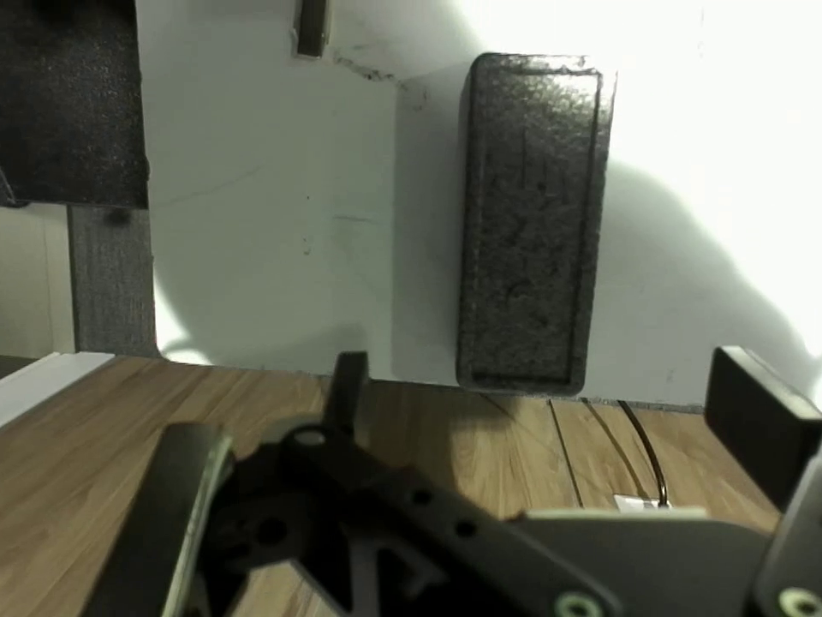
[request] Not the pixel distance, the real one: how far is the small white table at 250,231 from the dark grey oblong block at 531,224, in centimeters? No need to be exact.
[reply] 12 centimeters.
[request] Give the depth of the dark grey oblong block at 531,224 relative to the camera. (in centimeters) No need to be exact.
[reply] 24 centimeters.
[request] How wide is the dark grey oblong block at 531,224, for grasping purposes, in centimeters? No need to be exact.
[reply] 5 centimeters.
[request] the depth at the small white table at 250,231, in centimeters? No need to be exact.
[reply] 26 centimeters.
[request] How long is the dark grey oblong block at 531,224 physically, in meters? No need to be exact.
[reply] 0.13 meters.
